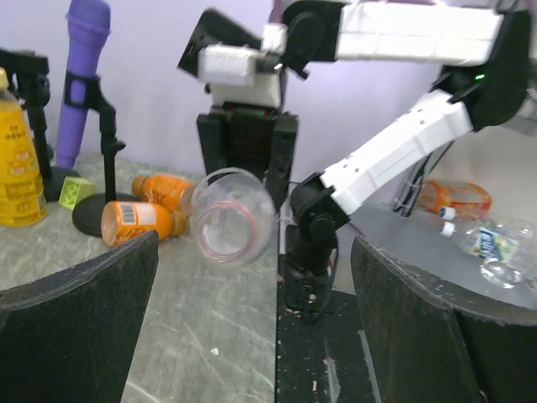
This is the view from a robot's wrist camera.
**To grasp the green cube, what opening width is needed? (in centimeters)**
4.2

